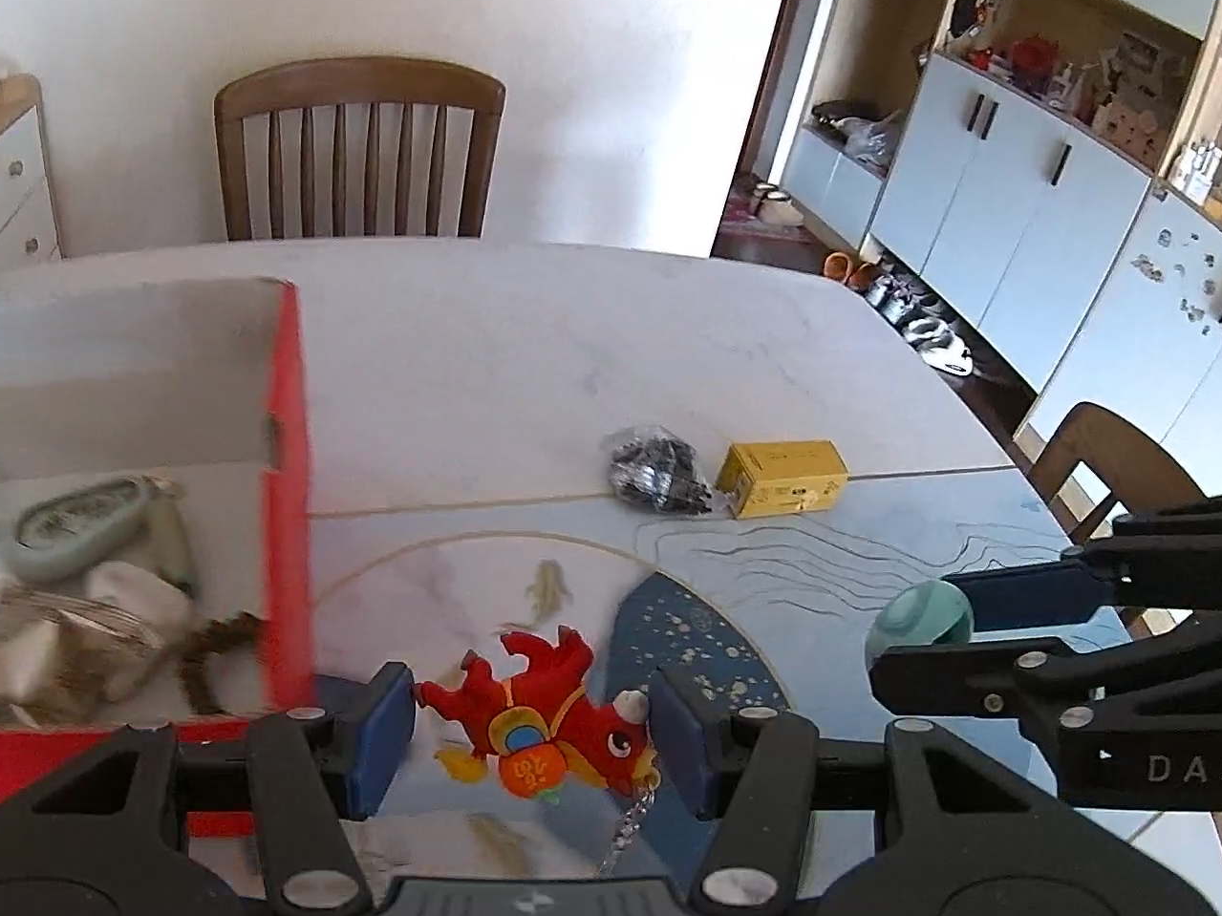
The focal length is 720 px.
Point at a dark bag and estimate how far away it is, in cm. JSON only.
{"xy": [659, 469], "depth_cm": 37.4}
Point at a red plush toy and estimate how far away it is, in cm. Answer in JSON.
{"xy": [540, 722], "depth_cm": 14.4}
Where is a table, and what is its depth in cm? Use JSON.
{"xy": [502, 369], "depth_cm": 45.3}
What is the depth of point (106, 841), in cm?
6.0
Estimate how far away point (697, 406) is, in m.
0.46
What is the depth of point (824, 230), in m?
2.65
